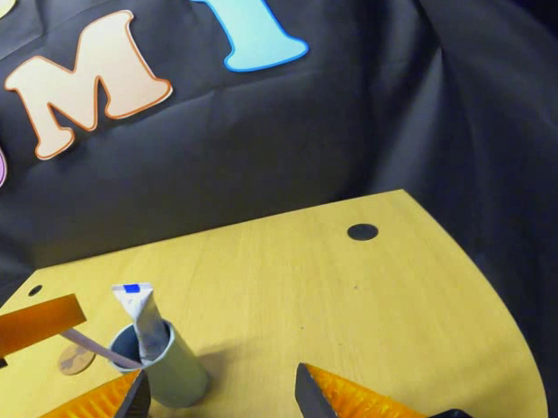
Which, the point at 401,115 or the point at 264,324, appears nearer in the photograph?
the point at 264,324

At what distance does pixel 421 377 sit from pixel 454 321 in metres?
0.090

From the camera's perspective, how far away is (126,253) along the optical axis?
2.098ft

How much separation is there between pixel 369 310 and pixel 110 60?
694 millimetres

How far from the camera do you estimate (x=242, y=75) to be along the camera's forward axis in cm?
52.0

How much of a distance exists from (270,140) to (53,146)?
1.635 feet

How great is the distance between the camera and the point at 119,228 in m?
0.633

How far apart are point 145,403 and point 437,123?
2.460ft

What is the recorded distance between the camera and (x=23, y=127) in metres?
0.466

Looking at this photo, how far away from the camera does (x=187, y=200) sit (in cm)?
62.2

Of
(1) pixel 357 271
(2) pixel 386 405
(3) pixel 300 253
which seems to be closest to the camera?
(2) pixel 386 405

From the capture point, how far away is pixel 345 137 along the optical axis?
592 millimetres

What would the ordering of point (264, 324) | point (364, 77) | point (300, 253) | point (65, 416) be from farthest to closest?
1. point (364, 77)
2. point (300, 253)
3. point (264, 324)
4. point (65, 416)

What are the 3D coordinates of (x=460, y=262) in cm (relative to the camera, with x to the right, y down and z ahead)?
(27.0, 7.3, 35.6)

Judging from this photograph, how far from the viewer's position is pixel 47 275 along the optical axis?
0.624 metres

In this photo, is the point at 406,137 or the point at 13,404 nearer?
the point at 13,404

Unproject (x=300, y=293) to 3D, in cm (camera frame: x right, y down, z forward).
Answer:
(3.2, 13.1, 38.4)

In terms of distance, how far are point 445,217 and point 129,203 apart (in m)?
0.799

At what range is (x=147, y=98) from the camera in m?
0.516

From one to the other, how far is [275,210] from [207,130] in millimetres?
248

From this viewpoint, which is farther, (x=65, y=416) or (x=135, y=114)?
(x=135, y=114)

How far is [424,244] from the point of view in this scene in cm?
41.7

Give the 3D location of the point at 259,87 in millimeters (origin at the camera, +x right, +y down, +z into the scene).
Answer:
(-26, -278, 534)
